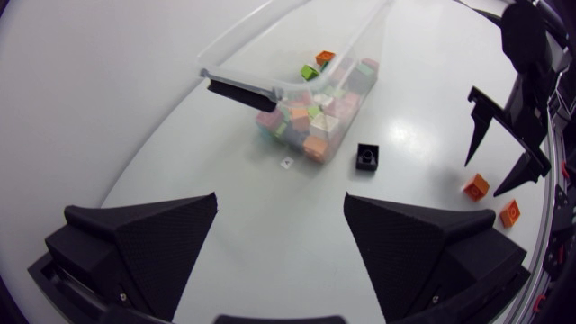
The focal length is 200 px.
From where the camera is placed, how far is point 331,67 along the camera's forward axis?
14.5 cm

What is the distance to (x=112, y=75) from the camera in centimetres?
34.1

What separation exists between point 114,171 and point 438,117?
77.7cm

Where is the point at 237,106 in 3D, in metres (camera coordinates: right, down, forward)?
(-0.091, -0.086, 0.426)

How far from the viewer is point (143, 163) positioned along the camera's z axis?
17.28 inches

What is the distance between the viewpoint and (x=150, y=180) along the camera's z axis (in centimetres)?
39.9

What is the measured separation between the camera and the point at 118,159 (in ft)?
1.447

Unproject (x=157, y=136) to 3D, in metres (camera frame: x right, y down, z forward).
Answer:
(-0.322, -0.028, 0.472)

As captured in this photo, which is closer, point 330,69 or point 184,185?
point 330,69

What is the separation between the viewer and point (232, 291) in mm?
236

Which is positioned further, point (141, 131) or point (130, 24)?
point (141, 131)

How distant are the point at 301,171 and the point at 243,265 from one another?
16.7 centimetres

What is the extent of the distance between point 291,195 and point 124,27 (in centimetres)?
50.6

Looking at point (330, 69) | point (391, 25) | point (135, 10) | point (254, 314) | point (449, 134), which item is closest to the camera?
point (330, 69)

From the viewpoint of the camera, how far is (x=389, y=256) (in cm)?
6.6

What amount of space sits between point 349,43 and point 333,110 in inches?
3.22

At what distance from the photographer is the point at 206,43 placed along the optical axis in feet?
1.626

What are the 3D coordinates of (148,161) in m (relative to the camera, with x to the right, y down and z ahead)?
(-0.330, 0.037, 0.436)

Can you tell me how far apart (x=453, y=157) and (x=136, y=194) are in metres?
0.643

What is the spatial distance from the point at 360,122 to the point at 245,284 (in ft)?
1.008

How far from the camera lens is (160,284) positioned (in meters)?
0.053

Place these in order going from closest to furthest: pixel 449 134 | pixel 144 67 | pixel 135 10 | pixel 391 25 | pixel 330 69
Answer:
pixel 330 69
pixel 449 134
pixel 135 10
pixel 144 67
pixel 391 25
